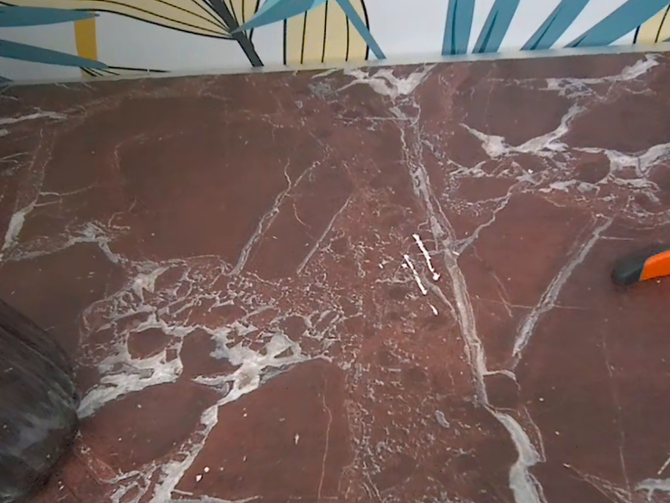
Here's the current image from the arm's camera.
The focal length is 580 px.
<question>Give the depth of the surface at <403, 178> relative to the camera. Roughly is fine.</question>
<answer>About 408 millimetres.</answer>
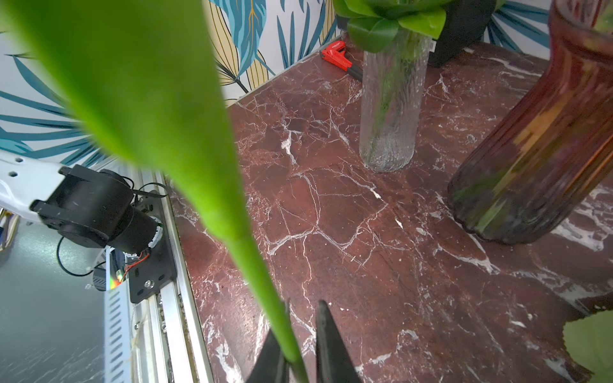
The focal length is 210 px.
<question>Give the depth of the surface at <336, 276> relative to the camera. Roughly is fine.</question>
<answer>About 286 millimetres.</answer>
